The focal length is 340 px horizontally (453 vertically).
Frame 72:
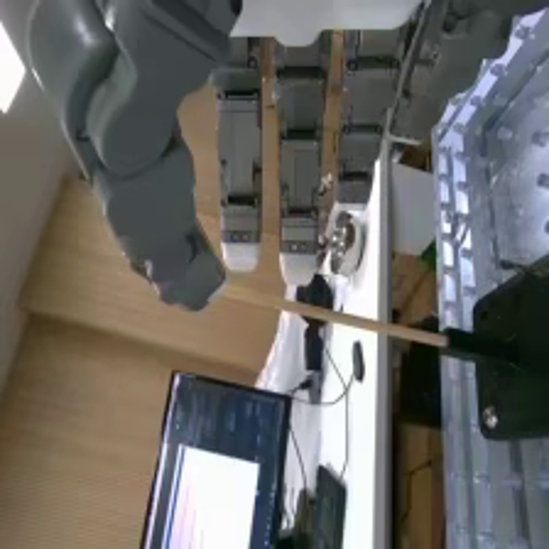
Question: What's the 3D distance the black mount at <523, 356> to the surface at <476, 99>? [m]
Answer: ~0.18 m

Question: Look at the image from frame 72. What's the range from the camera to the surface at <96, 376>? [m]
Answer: ~2.49 m

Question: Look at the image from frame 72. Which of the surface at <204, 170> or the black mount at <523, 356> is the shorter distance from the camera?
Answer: the black mount at <523, 356>

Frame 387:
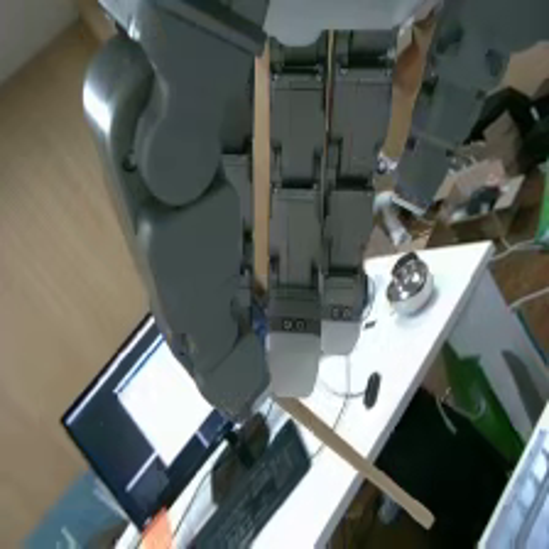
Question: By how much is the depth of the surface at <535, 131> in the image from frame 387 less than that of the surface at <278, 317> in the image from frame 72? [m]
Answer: 0.62 m

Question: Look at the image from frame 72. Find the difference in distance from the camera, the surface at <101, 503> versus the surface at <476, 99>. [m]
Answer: ~2.01 m

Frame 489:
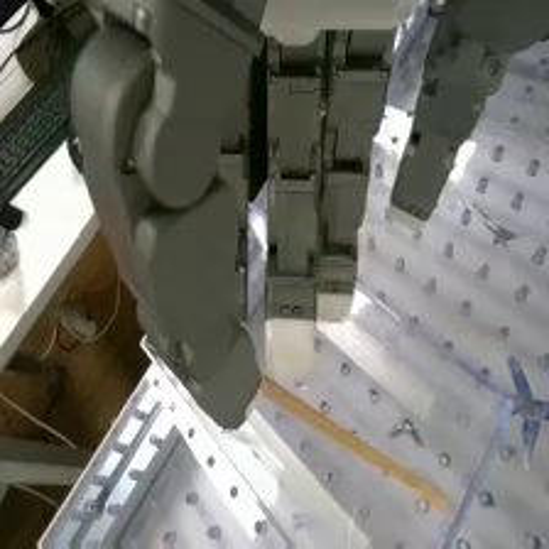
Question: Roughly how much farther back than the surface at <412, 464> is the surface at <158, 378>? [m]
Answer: ~0.08 m

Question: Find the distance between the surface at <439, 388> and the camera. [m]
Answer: ~0.22 m

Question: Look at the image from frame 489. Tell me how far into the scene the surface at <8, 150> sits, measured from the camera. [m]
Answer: ~0.60 m

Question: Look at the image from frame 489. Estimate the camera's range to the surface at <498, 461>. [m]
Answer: ~0.20 m

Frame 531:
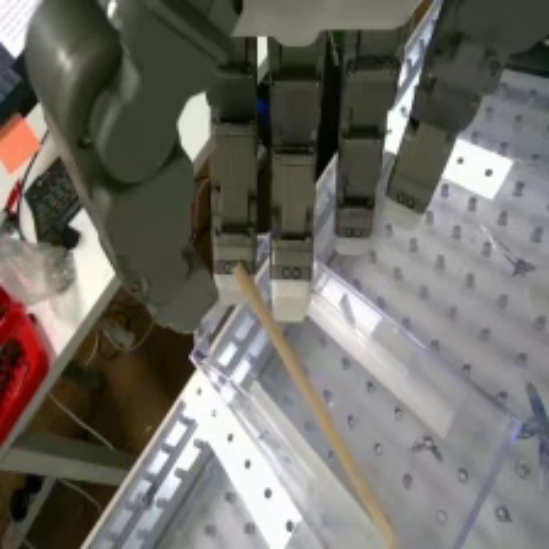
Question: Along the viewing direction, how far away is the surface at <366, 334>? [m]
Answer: ~0.28 m

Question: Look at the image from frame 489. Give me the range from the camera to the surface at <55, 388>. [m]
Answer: ~1.29 m

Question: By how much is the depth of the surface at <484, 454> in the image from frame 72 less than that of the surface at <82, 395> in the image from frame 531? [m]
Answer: 1.20 m

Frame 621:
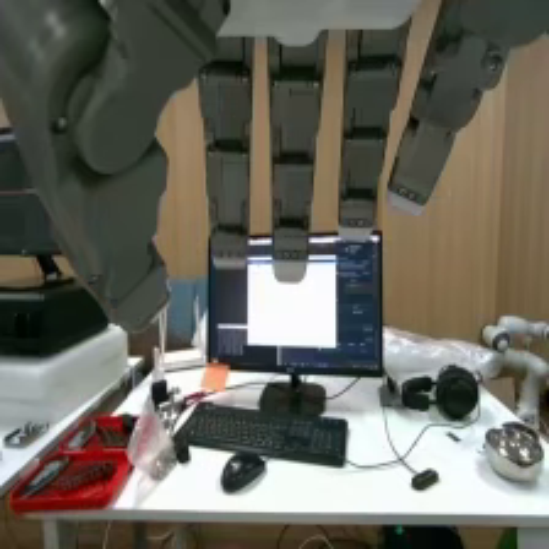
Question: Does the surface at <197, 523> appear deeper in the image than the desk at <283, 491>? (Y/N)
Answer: Y

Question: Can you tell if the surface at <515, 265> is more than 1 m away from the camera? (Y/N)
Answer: Y

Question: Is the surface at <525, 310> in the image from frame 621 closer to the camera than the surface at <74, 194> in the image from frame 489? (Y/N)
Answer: N

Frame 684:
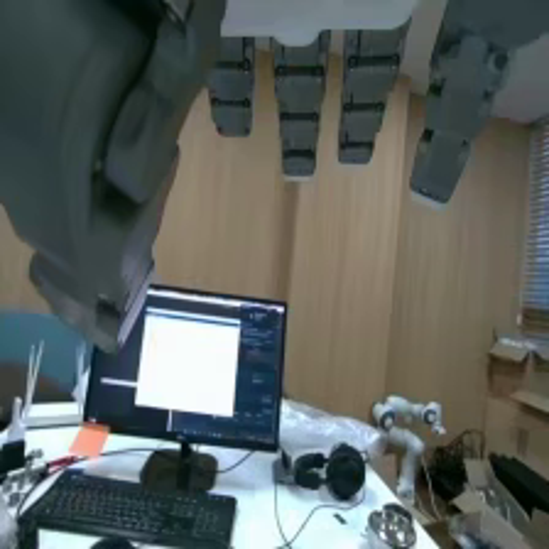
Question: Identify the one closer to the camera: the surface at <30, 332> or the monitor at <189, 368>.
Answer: the monitor at <189, 368>

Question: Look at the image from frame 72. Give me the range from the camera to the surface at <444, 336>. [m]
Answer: ~0.20 m

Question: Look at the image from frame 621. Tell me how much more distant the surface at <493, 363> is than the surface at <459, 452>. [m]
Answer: ~0.29 m

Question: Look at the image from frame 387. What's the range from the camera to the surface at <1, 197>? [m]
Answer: ~2.31 m

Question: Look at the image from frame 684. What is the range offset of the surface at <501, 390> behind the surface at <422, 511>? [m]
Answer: ~0.49 m

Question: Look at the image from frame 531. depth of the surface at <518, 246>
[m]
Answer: ~0.26 m

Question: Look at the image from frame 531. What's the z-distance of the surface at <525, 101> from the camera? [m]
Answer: ~0.30 m

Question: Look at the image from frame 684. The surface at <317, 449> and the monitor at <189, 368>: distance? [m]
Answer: ~0.46 m

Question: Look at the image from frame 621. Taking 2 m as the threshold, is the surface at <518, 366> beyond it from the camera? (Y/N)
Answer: Y

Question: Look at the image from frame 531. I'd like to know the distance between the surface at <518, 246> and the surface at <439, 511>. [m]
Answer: ~0.16 m

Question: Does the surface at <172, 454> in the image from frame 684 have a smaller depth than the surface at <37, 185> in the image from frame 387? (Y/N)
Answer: Y

